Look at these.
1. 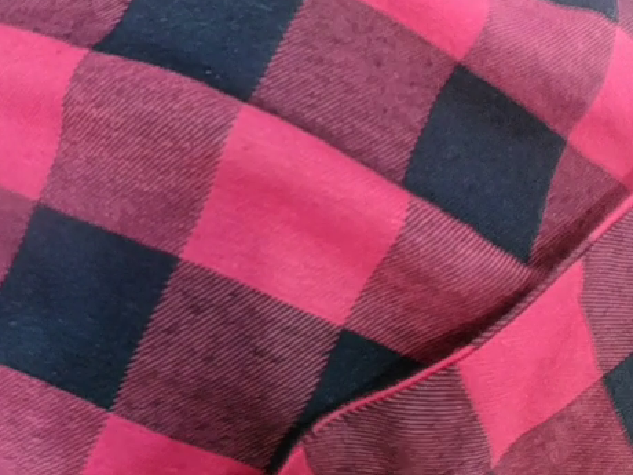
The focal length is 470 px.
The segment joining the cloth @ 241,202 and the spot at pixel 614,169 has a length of 0.107 m.
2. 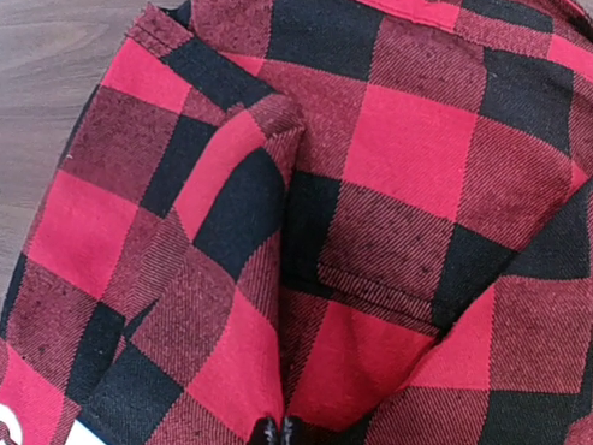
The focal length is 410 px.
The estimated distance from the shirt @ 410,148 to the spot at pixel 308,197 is 0.039 m.
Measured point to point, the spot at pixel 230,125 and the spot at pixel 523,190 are 0.105 m apart.
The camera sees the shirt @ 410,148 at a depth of 0.134 m.
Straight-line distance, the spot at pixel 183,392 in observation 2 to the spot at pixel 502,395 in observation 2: 0.100 m.
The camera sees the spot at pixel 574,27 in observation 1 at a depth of 0.119 m.
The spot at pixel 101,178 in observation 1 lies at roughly 0.094 m from the camera.
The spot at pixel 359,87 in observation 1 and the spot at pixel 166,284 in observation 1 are 0.064 m apart.
